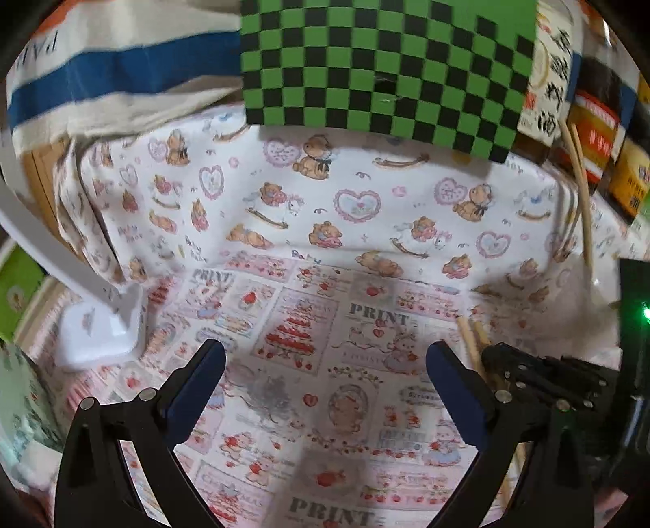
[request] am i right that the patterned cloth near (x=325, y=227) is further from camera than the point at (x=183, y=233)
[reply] no
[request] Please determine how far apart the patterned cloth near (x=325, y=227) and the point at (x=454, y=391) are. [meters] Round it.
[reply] 0.17m
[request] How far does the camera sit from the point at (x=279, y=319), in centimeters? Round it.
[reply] 21cm
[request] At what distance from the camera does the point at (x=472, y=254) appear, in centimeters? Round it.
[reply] 20cm
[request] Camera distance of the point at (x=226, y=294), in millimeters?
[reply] 223mm
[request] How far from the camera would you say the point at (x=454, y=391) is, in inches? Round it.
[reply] 3in
